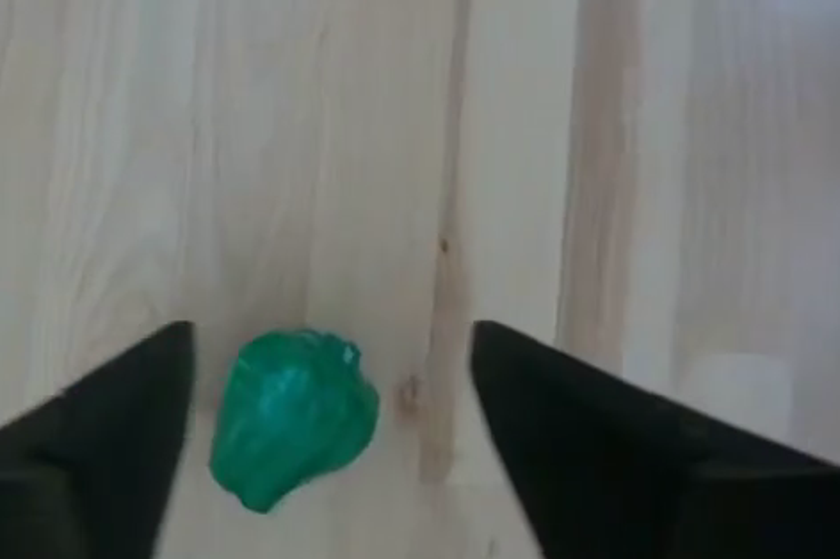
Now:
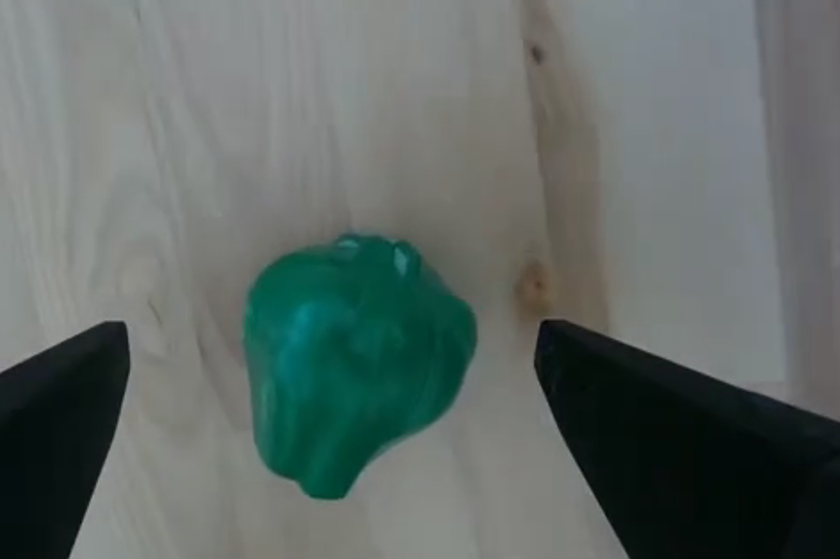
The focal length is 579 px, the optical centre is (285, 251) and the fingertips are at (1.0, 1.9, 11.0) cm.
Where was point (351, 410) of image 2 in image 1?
[302, 446]
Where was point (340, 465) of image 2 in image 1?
[277, 486]
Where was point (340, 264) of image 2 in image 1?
[311, 347]
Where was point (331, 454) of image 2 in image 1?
[275, 477]
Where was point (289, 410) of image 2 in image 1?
[256, 441]
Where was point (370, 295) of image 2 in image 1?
[329, 371]
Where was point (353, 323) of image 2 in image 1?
[318, 387]
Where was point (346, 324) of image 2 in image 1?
[314, 387]
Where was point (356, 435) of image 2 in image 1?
[298, 465]
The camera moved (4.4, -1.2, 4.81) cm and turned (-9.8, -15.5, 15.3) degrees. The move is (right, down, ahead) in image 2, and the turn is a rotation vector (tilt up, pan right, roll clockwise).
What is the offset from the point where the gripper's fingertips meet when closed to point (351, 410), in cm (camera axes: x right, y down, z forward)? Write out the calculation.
Same point in image 1: (302, 446)
Lens distortion: small
Without the rotation = (302, 446) rotated by (9.8, 15.5, -15.3) degrees = (498, 316)
Shift in x = 498 - 351 = 147 px
Pixels from centre = 498 - 285 = 213 px
Depth = (focal length × move right - pixels from centre × move ahead) / shift = (579 × 4.4 - 213 × 4.81) / 147 = (2547.6 - 1024.53) / 147 = 1523.07 / 147 = 10.4 cm
Right of the camera = (x - centre x) × depth / focal length = (351 - 285) × 10.4 / 579 = 1.2 cm
Down from the camera = (y - centre y) × depth / focal length = (410 - 251) × 10.4 / 579 = 2.9 cm
From the fingertips = (right, down, depth) - fingertips = (1.2, 2.9, 10.4) - (1.0, 1.9, 11.0) = (0.2, 1.0, -0.6) cm
Between the fingers? yes
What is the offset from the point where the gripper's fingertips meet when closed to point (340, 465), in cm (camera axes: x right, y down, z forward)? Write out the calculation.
Same point in image 1: (277, 486)
Lens distortion: small
Without the rotation = (277, 486) rotated by (9.8, 15.5, -15.3) degrees = (482, 359)
Shift in x = 482 - 340 = 142 px
Pixels from centre = 482 - 285 = 197 px
Depth = (focal length × move right - pixels from centre × move ahead) / shift = (579 × 4.4 - 197 × 4.81) / 142 = (2547.6 - 947.57) / 142 = 1600.03 / 142 = 11.3 cm
Right of the camera = (x - centre x) × depth / focal length = (340 - 285) × 11.3 / 579 = 1.1 cm
Down from the camera = (y - centre y) × depth / focal length = (465 - 251) × 11.3 / 579 = 4.2 cm
From the fingertips = (right, down, depth) - fingertips = (1.1, 4.2, 11.3) - (1.0, 1.9, 11.0) = (0.1, 2.3, 0.3) cm
Between the fingers? no
